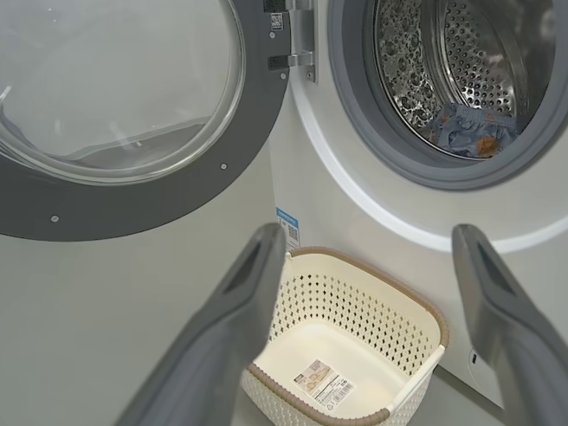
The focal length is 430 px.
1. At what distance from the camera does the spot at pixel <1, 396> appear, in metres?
The spot at pixel <1, 396> sits 0.645m from the camera.
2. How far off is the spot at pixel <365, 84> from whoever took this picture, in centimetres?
Measured from the camera, the spot at pixel <365, 84> is 54.9cm away.
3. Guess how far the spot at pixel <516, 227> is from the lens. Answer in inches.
In camera coordinates, the spot at pixel <516, 227> has a depth of 16.4in.
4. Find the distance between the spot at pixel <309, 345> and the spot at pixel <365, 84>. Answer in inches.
The estimated distance from the spot at pixel <365, 84> to the spot at pixel <309, 345> is 15.5in.
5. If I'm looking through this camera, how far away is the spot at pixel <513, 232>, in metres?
Measured from the camera, the spot at pixel <513, 232> is 0.422m away.
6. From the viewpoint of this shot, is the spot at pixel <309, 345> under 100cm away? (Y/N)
Y
